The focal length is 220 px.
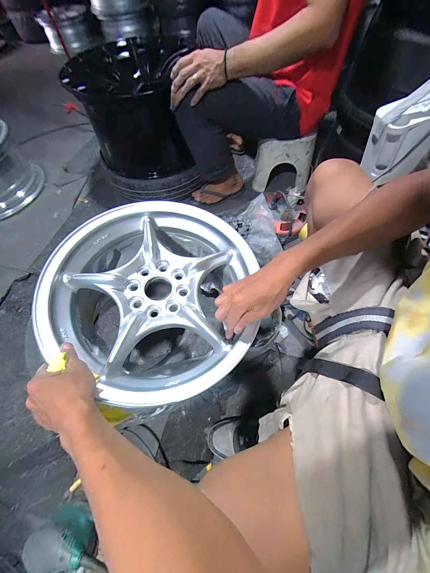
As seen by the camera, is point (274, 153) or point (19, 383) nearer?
point (19, 383)

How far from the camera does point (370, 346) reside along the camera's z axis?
0.30 meters

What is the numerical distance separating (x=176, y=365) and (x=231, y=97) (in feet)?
2.42

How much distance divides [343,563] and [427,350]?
0.704ft

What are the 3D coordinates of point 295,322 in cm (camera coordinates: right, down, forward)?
(24.9, 11.0, 67.3)

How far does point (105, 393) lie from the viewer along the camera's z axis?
0.33 m

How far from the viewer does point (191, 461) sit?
56.9cm

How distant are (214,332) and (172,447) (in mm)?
423

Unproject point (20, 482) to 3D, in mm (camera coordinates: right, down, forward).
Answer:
(-520, 526, 584)

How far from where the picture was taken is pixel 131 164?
86.9 cm

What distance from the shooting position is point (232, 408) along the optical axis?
62.2 cm

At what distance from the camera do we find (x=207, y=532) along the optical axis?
160mm

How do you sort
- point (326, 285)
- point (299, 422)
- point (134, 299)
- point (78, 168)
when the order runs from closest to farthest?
point (299, 422)
point (134, 299)
point (326, 285)
point (78, 168)

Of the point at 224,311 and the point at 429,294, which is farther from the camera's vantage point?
the point at 224,311

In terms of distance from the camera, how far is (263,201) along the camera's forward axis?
816mm

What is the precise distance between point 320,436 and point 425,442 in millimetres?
117

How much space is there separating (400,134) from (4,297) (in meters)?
1.31

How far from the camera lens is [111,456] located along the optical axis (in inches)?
8.10

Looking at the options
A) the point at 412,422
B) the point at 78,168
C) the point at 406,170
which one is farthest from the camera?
the point at 78,168

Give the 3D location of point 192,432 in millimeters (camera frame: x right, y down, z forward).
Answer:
(-63, 405, 606)

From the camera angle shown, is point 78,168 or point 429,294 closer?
point 429,294

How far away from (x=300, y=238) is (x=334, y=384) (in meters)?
0.68

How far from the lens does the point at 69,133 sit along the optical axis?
1093mm
